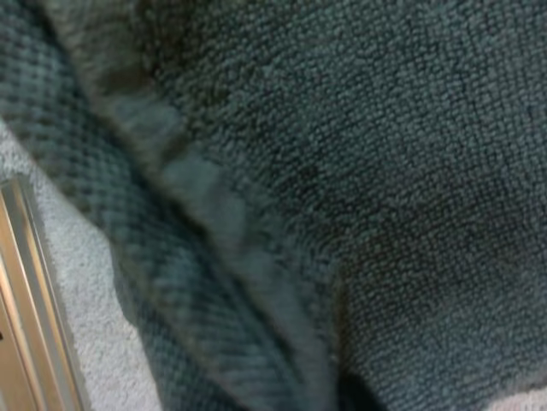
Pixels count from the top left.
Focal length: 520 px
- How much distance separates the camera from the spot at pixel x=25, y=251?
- 16.6 centimeters
